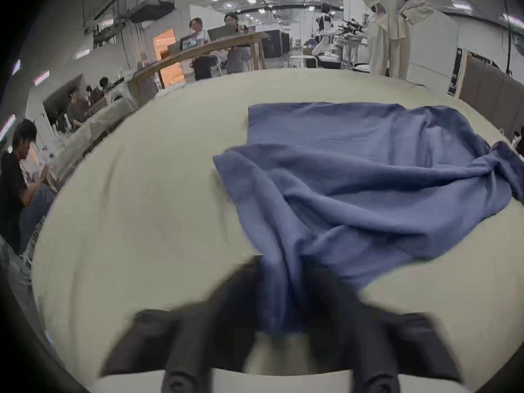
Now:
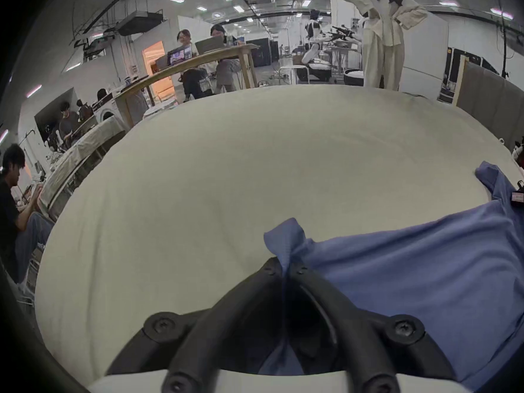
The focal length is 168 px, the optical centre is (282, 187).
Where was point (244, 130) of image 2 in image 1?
[251, 97]
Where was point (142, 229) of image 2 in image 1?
[158, 158]
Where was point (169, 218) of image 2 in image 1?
[183, 148]
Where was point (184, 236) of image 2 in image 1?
[194, 156]
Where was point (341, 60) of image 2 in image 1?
[351, 54]
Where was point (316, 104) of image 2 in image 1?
[315, 82]
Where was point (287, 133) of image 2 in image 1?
[286, 98]
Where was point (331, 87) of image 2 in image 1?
[333, 71]
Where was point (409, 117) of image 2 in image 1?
[400, 96]
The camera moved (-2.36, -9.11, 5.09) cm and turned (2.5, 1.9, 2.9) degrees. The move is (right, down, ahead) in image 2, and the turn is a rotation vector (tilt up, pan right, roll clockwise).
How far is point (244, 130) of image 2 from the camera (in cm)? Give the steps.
Same point in image 1: (251, 97)
Lens distortion: too large to triangulate
Depth ≈ 36.4 cm
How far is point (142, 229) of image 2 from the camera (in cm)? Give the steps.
Same point in image 1: (158, 158)
Lens distortion: too large to triangulate
Depth ≈ 18.7 cm
